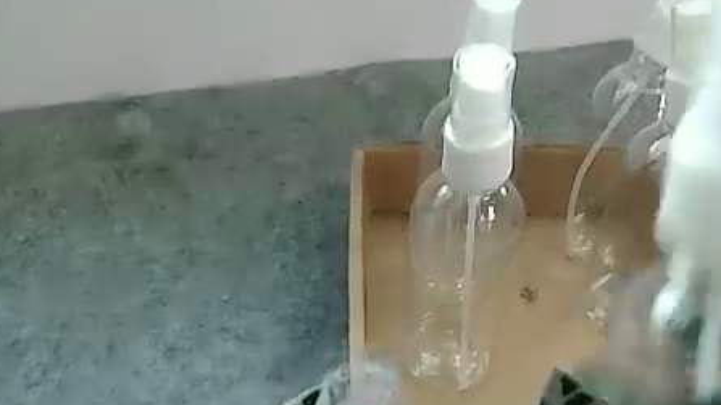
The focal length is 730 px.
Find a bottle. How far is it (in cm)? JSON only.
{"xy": [466, 220], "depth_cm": 24.2}
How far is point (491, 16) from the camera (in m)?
0.241
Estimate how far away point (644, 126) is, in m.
0.294
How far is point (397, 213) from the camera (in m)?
0.372
